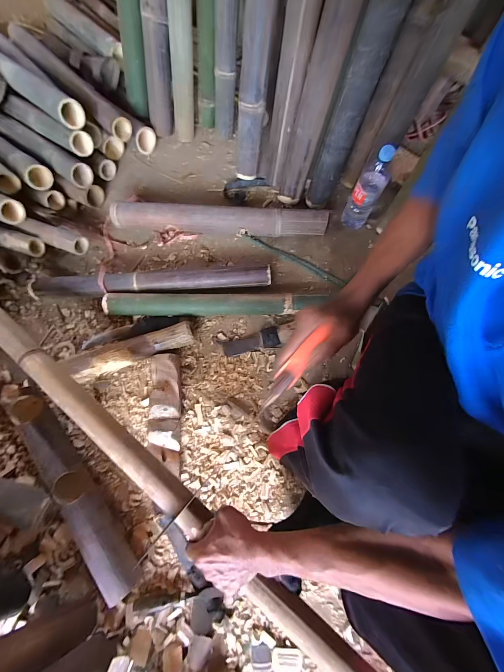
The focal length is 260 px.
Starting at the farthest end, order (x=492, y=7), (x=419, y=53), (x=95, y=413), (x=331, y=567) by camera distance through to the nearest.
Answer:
(x=492, y=7), (x=419, y=53), (x=95, y=413), (x=331, y=567)

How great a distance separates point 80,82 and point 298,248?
0.849 m

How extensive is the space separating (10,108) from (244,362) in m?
1.019

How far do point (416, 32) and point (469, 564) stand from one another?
34.11 inches

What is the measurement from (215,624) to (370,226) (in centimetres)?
105.3

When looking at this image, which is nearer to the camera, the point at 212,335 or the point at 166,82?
the point at 212,335

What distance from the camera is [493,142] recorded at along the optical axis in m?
0.192

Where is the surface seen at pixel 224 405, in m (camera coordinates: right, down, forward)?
(-0.069, 0.174, 0.644)

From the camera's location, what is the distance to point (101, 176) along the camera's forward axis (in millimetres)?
826

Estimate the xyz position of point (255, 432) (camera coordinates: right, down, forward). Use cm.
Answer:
(0.9, 23.6, 62.3)

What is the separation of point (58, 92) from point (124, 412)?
854 millimetres

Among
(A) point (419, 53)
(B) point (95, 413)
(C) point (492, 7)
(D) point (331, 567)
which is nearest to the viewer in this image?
(D) point (331, 567)

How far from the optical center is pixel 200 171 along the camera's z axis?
0.839m

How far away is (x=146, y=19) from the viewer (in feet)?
2.172

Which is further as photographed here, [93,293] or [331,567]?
[93,293]

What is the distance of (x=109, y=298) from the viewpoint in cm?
66.4

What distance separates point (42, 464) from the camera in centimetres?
53.0

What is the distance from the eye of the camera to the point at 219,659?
507 millimetres

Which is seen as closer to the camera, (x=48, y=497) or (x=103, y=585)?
(x=103, y=585)

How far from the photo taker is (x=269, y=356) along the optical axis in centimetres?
67.6

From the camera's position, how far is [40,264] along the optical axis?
77.6 cm

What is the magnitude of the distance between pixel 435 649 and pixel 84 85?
1387 mm

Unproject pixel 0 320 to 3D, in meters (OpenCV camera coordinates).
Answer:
(-0.538, -0.034, 0.546)
